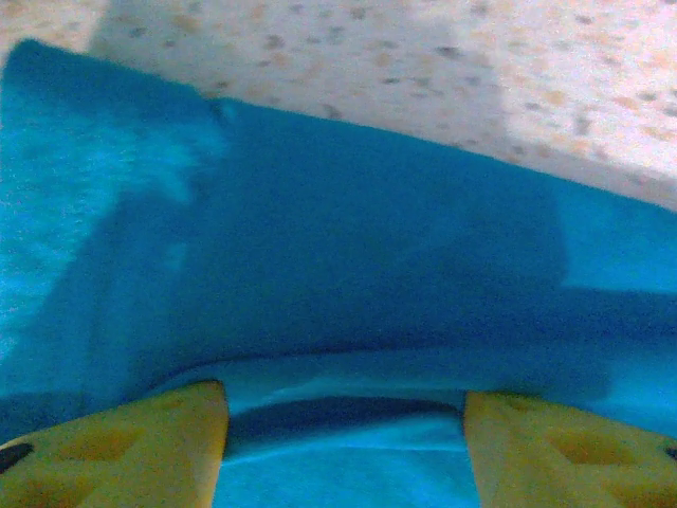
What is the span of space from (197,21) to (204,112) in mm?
22

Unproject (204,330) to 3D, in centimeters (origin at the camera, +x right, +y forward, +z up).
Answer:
(-2.8, 8.6, -1.6)

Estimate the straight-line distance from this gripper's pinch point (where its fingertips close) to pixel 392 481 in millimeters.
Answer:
22

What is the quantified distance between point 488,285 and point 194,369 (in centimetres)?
6.4

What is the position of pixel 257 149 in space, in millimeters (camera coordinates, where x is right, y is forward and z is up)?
(-16, 82, 21)

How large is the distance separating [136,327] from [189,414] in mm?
23

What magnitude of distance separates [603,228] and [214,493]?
10.5 centimetres

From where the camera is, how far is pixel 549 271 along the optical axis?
8.7cm

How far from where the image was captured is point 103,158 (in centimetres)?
8.0

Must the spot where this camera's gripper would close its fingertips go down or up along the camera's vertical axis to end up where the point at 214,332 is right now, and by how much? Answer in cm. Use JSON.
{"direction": "up", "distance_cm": 1.8}

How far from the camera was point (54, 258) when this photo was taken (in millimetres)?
83

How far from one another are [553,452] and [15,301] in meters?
0.104

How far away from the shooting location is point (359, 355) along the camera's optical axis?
8.6 cm

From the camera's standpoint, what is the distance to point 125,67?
0.085 meters

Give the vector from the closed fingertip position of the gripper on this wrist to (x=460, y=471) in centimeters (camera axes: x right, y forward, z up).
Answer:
(2.7, 0.1, -1.6)

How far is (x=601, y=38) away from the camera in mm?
87

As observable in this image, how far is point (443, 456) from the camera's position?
93mm

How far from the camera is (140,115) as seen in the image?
0.078 m

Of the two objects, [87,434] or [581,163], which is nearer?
[87,434]

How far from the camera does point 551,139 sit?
0.090 meters

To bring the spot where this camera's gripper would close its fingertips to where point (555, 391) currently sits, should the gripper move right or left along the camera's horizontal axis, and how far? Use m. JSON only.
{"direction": "right", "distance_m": 0.043}

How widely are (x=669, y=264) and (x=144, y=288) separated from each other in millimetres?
110

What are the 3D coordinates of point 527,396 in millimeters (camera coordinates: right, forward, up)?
(38, 83, -29)
